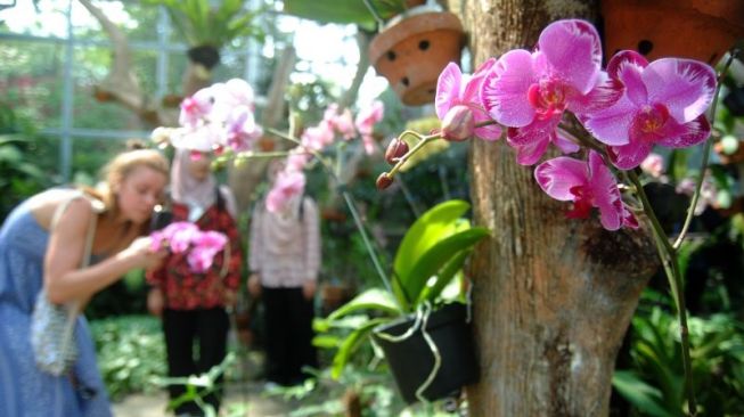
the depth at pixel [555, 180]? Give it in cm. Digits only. 104.8
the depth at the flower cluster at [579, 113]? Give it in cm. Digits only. 96.5
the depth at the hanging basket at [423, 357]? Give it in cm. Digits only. 147.9
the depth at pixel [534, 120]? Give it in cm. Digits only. 96.5
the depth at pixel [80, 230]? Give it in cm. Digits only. 179.6
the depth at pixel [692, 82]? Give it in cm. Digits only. 95.6
